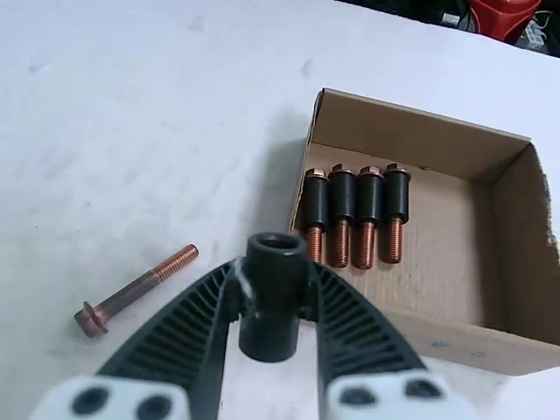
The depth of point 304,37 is 37.5 cm.
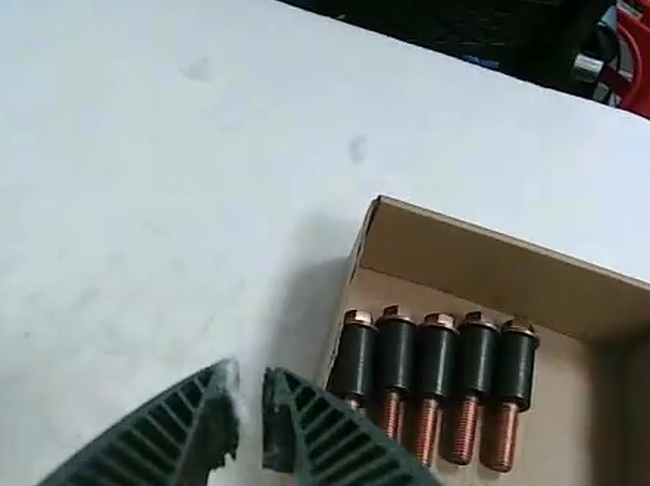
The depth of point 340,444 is 10.6 cm.
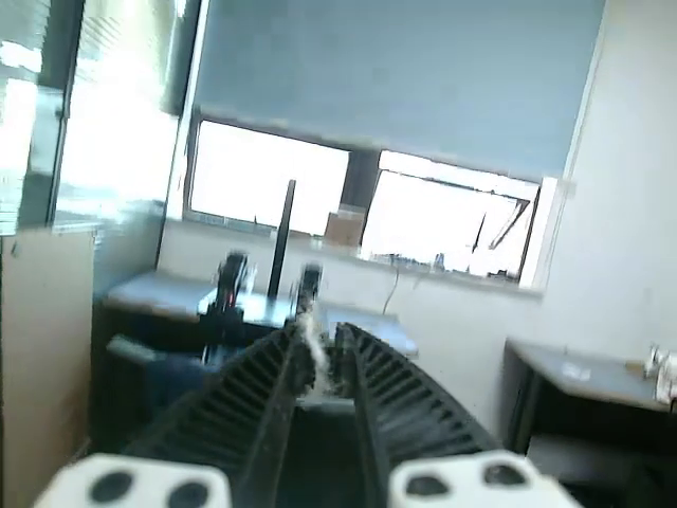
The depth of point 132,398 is 65.6 cm.
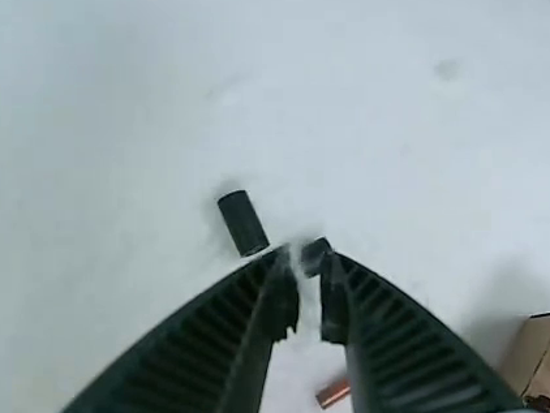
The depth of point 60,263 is 32.6 cm.
